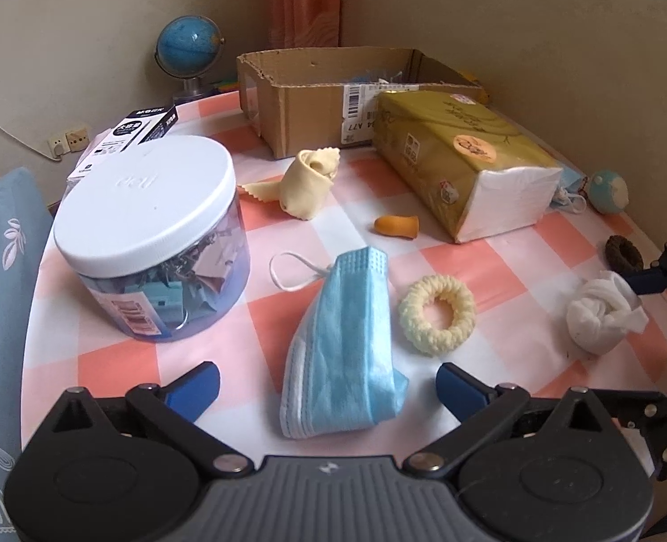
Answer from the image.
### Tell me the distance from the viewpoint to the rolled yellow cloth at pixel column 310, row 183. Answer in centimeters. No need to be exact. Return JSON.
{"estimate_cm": 20}

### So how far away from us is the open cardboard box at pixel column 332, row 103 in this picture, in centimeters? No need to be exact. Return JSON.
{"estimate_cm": 25}

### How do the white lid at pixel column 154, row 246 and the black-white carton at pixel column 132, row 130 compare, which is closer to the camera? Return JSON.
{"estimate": "white lid"}

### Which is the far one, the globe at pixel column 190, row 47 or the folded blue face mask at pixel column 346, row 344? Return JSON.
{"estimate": "globe"}

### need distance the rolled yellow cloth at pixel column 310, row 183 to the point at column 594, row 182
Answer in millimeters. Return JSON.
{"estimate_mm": 286}

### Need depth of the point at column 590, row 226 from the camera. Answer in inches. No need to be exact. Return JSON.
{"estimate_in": 10}

